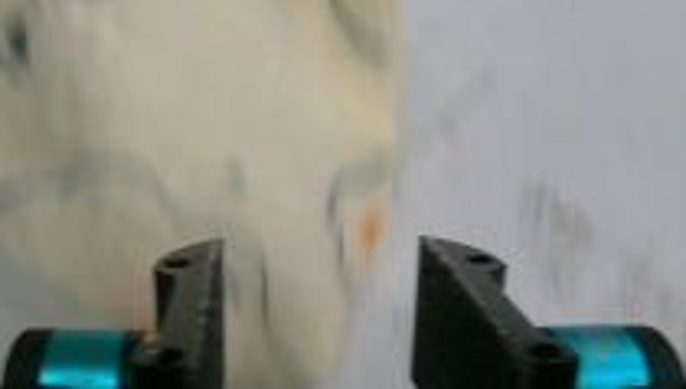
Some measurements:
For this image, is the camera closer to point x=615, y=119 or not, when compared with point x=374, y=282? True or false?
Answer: false
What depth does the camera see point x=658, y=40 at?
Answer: The camera is 21.8 centimetres from point x=658, y=40.
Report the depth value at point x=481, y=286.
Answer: Roughly 8.9 centimetres from the viewpoint.
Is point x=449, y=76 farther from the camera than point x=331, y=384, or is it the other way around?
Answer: Point x=449, y=76 is the farther one.
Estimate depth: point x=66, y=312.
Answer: Depth: 12.4 centimetres.
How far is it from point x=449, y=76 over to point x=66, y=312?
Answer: Looks like 11.6 centimetres.
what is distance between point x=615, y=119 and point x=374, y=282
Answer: It comes to 8.5 centimetres.
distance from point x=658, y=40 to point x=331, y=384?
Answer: My estimate is 14.4 centimetres.
